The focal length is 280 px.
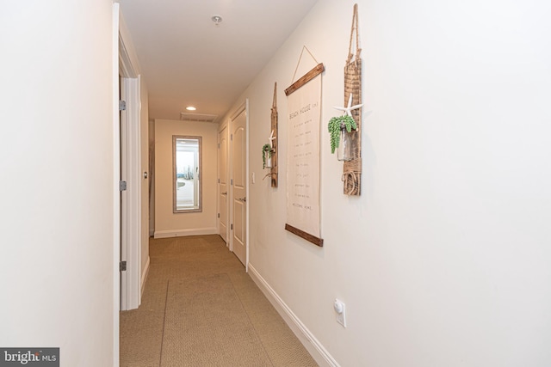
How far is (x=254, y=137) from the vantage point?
10.7 feet

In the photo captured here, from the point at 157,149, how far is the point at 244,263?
10.2ft

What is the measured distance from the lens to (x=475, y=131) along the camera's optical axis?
893mm

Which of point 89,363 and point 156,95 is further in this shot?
point 156,95

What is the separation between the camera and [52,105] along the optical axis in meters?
0.85

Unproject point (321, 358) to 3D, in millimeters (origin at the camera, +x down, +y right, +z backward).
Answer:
(1103, 289, -1751)

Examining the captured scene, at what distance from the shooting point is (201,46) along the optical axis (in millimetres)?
2410

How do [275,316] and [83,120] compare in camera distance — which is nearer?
[83,120]

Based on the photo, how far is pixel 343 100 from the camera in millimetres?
1534

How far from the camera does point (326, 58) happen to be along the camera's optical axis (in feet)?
5.61

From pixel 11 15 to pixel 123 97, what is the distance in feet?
6.64

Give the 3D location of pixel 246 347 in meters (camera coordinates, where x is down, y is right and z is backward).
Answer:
(1.16, -0.20, -1.97)

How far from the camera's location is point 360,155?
1401 millimetres

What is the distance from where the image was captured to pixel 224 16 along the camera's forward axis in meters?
1.96

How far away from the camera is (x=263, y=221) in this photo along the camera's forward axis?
2.93m

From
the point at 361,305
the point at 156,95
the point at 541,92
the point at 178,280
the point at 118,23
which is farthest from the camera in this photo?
the point at 156,95

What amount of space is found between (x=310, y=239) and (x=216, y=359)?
100cm

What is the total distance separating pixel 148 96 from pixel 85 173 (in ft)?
10.2

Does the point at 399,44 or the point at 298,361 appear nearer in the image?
the point at 399,44

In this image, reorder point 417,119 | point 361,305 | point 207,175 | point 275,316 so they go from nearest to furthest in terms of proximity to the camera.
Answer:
point 417,119 < point 361,305 < point 275,316 < point 207,175

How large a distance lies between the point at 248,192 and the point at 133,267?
4.96ft

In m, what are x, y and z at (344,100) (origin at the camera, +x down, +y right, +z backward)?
(-0.45, 0.37, -1.50)

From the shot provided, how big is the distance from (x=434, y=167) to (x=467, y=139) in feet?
0.49
